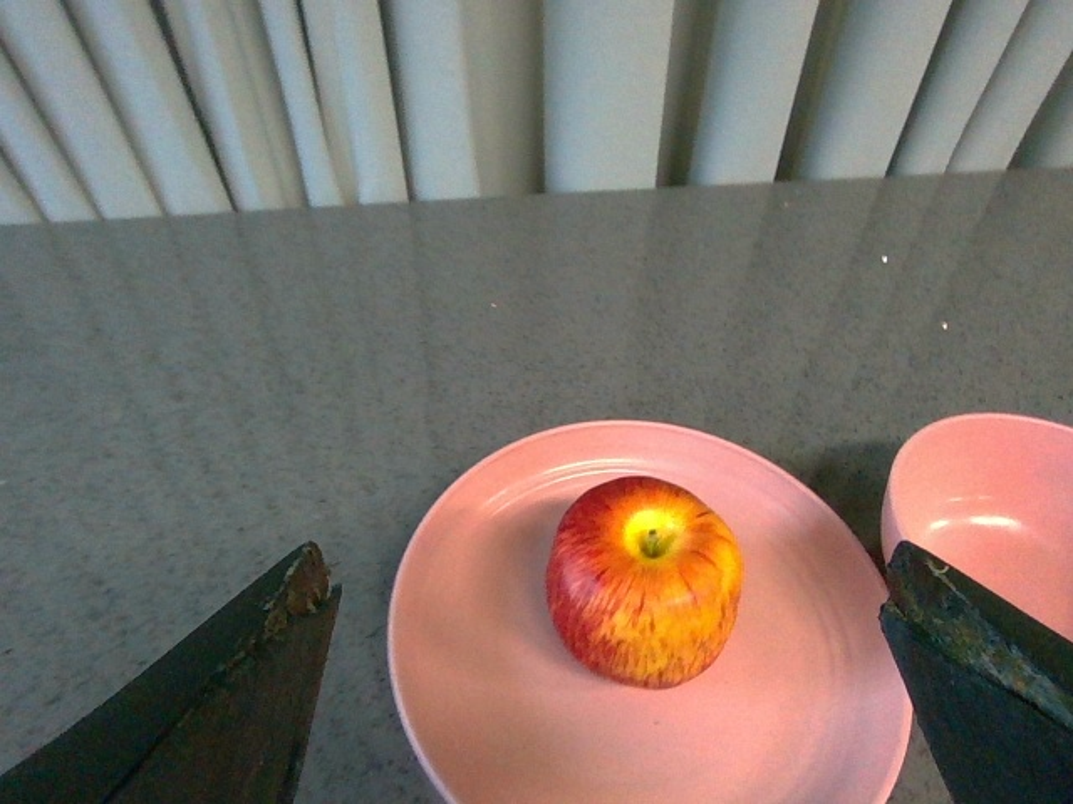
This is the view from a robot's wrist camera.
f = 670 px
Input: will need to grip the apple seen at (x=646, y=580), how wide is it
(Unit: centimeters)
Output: About 6.5 cm
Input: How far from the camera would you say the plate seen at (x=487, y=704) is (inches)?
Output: About 9.8 in
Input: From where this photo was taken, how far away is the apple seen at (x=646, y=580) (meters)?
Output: About 0.220 m
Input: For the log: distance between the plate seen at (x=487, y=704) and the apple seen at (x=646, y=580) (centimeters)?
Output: About 8.2 cm
